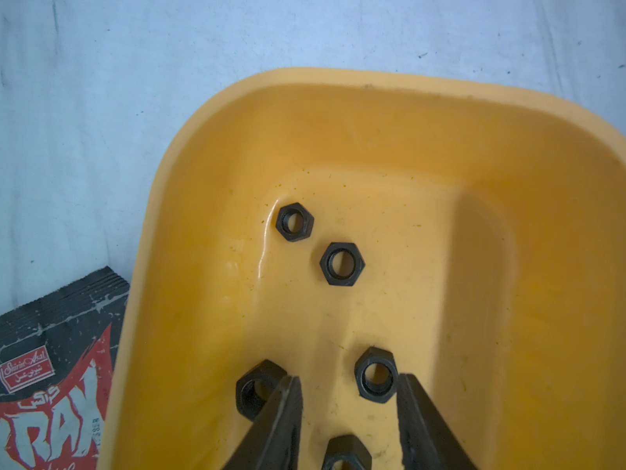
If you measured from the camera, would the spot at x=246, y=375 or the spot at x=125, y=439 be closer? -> In the comparison between the spot at x=246, y=375 and the spot at x=125, y=439, the closer to the camera is the spot at x=125, y=439.
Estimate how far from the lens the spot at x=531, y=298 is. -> The scene depth at the spot at x=531, y=298 is 110 mm.
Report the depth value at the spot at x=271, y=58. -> The distance from the camera to the spot at x=271, y=58 comes out to 151 mm.
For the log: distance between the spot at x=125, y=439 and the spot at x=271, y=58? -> The spot at x=125, y=439 and the spot at x=271, y=58 sit about 170 mm from each other.
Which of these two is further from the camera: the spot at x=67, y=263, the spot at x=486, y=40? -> From the camera's viewpoint, the farther of the spot at x=67, y=263 and the spot at x=486, y=40 is the spot at x=67, y=263.
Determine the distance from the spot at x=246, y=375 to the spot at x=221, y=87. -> The spot at x=246, y=375 and the spot at x=221, y=87 sit about 145 mm from each other.
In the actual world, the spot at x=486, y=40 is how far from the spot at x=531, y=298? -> Going straight from the spot at x=486, y=40 to the spot at x=531, y=298 covers 124 mm.
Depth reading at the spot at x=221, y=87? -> The distance from the camera to the spot at x=221, y=87 comes out to 155 mm.
